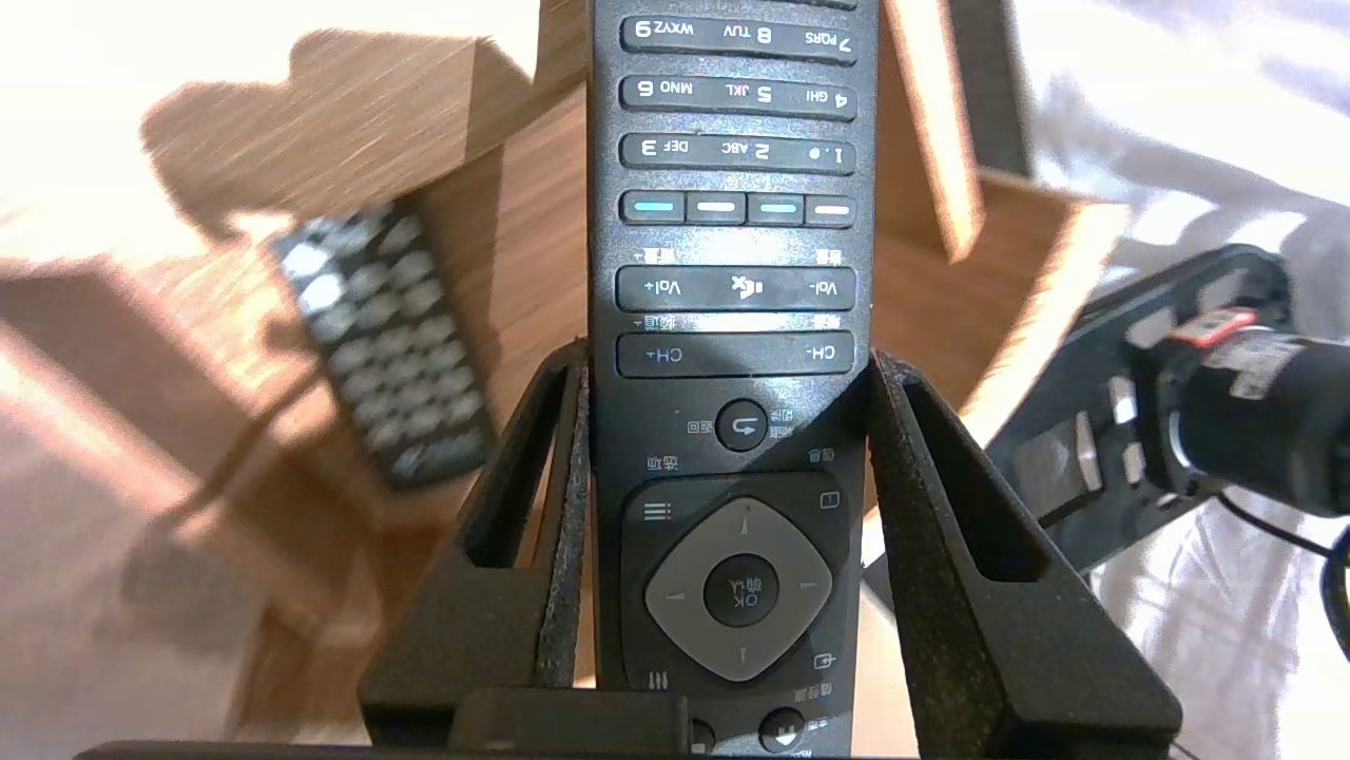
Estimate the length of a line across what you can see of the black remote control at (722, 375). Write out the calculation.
Physical size ≈ 4.0 cm
Edges: (593, 373), (859, 379)
Apparent size = √((859 - 593)² + (379 - 373)²) = 266 px
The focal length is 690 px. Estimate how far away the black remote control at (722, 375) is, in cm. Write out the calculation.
Distance from the camera = focal length × physical size / apparent size = 690 × 4.0 / 266 = 10.4 cm
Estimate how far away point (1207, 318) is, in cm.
39.7
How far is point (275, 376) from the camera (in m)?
0.249
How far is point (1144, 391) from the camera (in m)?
0.386
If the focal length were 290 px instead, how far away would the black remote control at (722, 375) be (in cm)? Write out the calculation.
Distance from the camera = focal length × physical size / apparent size = 290 × 4.0 / 266 = 4.4 cm
